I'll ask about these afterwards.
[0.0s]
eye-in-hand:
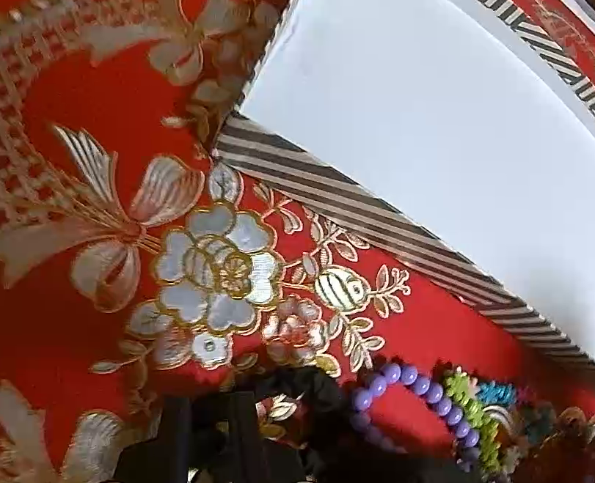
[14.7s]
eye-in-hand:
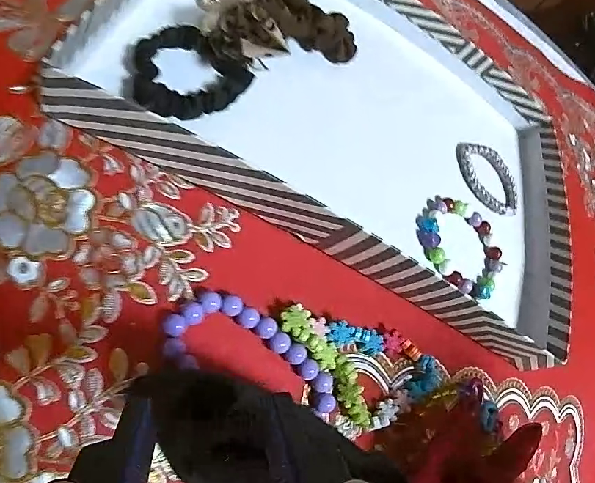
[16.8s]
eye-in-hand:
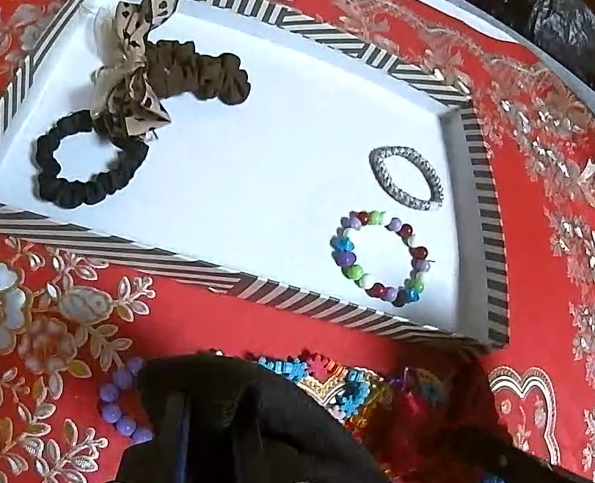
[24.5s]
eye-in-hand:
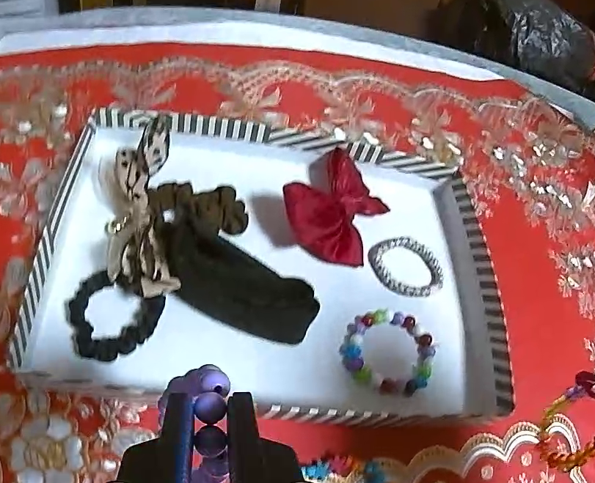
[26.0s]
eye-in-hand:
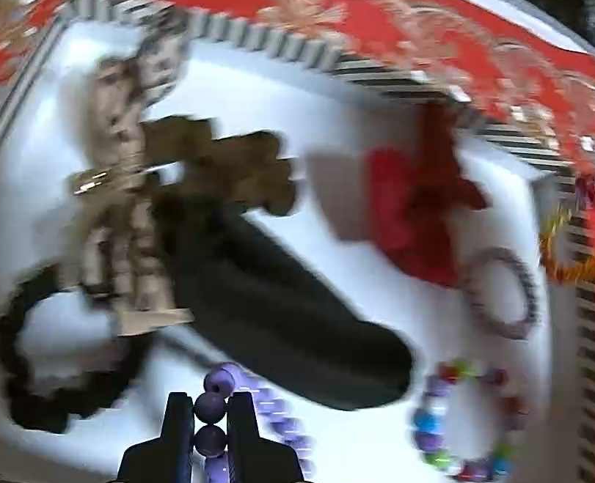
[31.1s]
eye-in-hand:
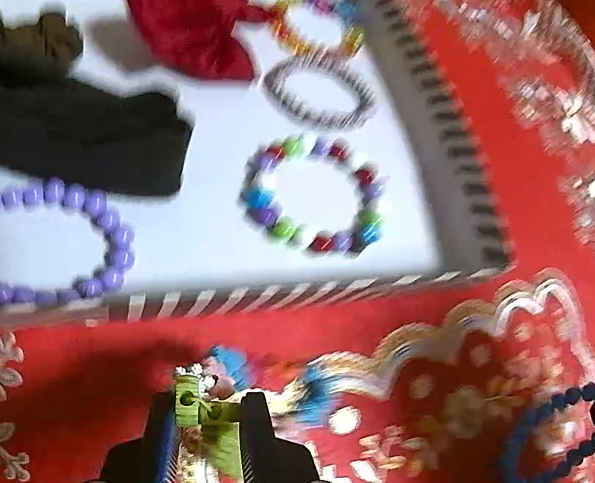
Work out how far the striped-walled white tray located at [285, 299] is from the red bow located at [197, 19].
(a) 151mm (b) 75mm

(a)

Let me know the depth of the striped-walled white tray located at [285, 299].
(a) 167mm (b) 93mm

(a)

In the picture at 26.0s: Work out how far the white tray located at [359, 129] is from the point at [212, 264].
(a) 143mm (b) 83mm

(a)

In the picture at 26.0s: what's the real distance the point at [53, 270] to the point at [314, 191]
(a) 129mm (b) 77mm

(a)

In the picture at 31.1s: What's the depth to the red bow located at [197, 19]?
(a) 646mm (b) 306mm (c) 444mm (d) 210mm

(d)

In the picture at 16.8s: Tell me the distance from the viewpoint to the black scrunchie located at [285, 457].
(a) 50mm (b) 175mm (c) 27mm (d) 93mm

(d)

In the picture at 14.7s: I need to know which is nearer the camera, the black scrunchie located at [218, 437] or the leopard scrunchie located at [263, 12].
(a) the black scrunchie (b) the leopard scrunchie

(a)

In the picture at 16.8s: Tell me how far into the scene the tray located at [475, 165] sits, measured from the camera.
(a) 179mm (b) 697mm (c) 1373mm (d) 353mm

(d)

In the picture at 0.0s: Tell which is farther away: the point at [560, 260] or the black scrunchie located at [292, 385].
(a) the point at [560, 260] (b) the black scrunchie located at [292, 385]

(a)

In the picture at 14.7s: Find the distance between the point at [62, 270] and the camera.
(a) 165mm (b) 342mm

(a)

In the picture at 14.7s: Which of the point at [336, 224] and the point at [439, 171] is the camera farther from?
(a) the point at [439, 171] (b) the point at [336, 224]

(a)

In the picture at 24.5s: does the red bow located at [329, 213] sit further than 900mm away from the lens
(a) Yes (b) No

(b)

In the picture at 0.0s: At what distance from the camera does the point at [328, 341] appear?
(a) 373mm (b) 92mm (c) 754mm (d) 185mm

(d)

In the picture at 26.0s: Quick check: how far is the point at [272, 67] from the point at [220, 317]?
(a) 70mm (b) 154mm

(b)

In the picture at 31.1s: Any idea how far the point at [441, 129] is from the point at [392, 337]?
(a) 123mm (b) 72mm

(a)

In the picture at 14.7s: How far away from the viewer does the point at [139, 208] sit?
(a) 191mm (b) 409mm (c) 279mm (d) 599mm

(a)

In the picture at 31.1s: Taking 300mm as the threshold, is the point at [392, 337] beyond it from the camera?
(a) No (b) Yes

(a)

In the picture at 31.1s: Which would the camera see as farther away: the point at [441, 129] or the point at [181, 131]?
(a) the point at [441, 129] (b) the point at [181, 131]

(a)

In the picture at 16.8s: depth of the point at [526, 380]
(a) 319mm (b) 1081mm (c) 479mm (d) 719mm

(a)

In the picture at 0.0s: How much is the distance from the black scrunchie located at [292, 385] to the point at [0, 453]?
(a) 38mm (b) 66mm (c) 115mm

(c)

